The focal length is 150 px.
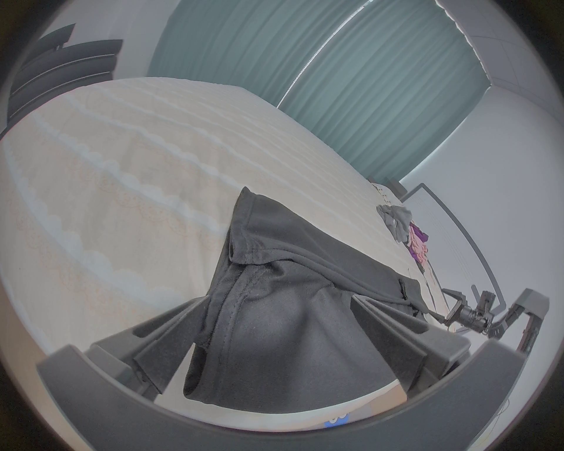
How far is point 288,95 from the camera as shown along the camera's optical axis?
1.120 m

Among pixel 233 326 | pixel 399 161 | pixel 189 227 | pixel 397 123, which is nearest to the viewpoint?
pixel 233 326

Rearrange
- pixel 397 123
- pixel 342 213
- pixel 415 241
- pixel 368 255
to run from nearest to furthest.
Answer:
1. pixel 368 255
2. pixel 342 213
3. pixel 415 241
4. pixel 397 123

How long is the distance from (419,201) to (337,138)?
113.3 centimetres

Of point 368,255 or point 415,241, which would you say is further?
point 415,241

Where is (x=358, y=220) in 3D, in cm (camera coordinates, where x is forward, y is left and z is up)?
(40.2, -21.7, 1.6)

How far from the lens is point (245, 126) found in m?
0.339

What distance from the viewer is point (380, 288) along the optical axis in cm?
24.5

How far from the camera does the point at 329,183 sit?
17.36 inches

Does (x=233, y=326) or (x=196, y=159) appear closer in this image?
(x=233, y=326)

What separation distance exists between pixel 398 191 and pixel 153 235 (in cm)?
220.0

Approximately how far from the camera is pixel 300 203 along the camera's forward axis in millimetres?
261

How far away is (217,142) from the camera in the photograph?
8.81 inches

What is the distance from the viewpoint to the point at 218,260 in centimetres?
12.0

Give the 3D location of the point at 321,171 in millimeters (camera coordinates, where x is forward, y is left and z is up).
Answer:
(465, -129, 174)

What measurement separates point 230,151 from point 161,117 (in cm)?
14.3

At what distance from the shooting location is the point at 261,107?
2.138 feet

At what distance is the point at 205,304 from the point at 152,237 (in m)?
0.066

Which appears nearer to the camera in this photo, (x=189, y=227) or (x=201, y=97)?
(x=189, y=227)

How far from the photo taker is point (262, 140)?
0.336 metres

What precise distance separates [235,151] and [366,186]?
40.53 inches

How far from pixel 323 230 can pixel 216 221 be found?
0.174 m

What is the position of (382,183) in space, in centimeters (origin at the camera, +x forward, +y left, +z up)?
(174.1, -133.7, 55.7)
